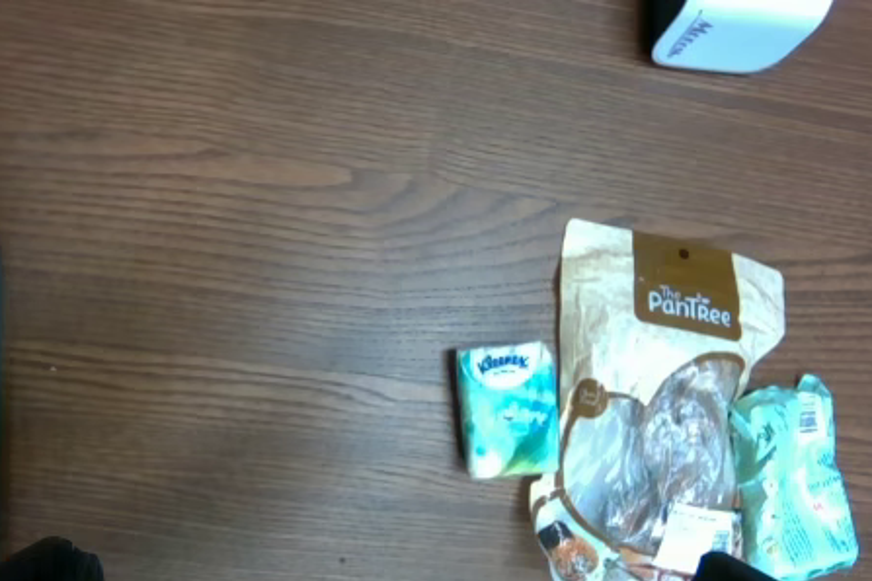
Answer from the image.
If the photo were a map with north at the top, would the brown Pantree pouch be north of the teal packet seen at [794, 498]?
[1] no [2] yes
2
Were the photo reflected across its vertical midline, where would the brown Pantree pouch end up, right or left?
[1] left [2] right
1
